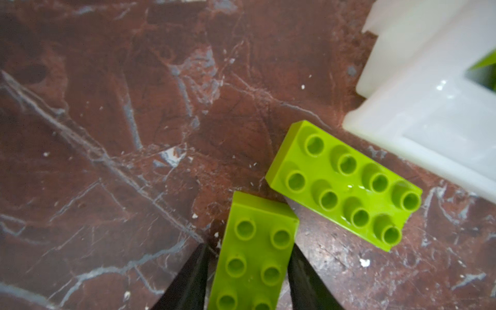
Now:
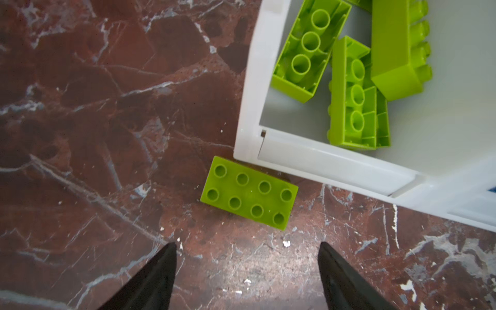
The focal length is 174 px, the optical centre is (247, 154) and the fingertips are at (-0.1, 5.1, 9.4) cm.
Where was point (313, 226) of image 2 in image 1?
[405, 245]
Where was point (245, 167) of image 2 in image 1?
[349, 147]
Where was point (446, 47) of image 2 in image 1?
out of view
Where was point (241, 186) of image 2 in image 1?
[343, 177]
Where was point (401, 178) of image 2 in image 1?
out of view
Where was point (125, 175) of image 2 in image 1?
[149, 129]
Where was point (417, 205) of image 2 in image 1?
out of view
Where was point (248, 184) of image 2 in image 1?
[355, 175]
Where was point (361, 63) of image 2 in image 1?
out of view
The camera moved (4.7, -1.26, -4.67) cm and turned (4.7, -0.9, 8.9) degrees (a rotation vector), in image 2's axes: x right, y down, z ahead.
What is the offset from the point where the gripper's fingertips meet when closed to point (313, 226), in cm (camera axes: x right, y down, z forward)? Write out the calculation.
Same point in image 1: (405, 245)
Lens distortion: small
Corrected for the turn = (405, 245) rotated by (-4.7, 0.9, -8.9) degrees = (431, 238)
Shift in x = 431 - 313 = 118 px
Pixels from centre = 431 - 247 = 184 px
Depth = (focal length × move right - pixels from centre × move ahead) / shift = (174 × 4.7 - 184 × (-4.67)) / 118 = (817.8 - (-859.28)) / 118 = 1677.08 / 118 = 14.2 cm
Right of the camera ≈ 5.4 cm
Down from the camera ≈ 5.5 cm
From the fingertips = (right, down, depth) - fingertips = (5.4, 5.5, 14.2) - (-0.1, 5.1, 9.4) = (5.5, 0.4, 4.8) cm
Between the fingers? no
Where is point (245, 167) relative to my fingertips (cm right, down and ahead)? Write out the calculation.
Same point in image 1: (349, 147)
Lens distortion: small
Corrected for the turn = (349, 147) rotated by (-4.7, 0.9, -8.9) degrees = (351, 145)
Shift in x = 351 - 245 = 106 px
Pixels from centre = 351 - 247 = 104 px
Depth = (focal length × move right - pixels from centre × move ahead) / shift = (174 × 4.7 - 104 × (-4.67)) / 106 = (817.8 - (-485.68)) / 106 = 1303.48 / 106 = 12.3 cm
Right of the camera = (x - centre x) × depth / focal length = (245 - 247) × 12.3 / 174 = -0.1 cm
Down from the camera = (y - centre y) × depth / focal length = (167 - 154) × 12.3 / 174 = 0.9 cm
From the fingertips = (right, down, depth) - fingertips = (-0.1, 0.9, 12.3) - (-0.1, 5.1, 9.4) = (0.0, -4.2, 2.9) cm
Between the fingers? no
